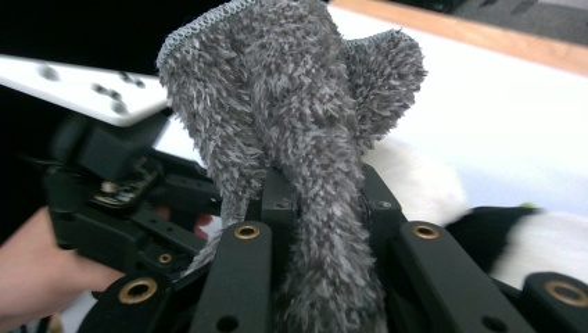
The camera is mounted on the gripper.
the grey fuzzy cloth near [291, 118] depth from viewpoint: 8.8 cm
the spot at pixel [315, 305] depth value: 7.1 cm
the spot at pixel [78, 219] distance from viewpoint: 15.9 cm
